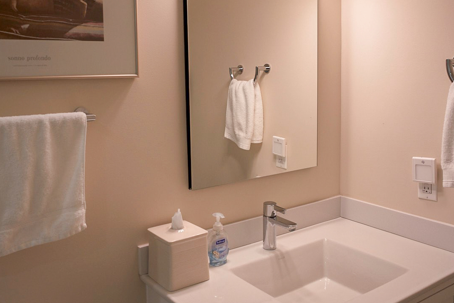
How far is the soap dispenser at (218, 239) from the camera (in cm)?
146.5
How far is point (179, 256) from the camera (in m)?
1.316
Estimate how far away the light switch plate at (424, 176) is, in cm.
161.5
